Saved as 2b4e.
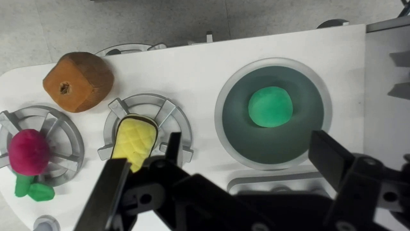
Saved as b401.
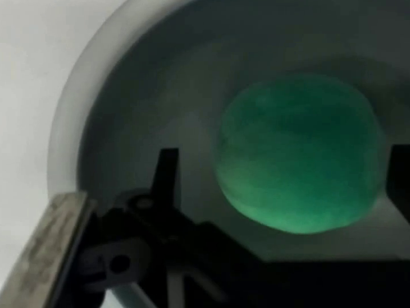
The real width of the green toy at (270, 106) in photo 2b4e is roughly sixty-five millimetres.
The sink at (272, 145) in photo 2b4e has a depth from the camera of three hundred sixty millimetres.
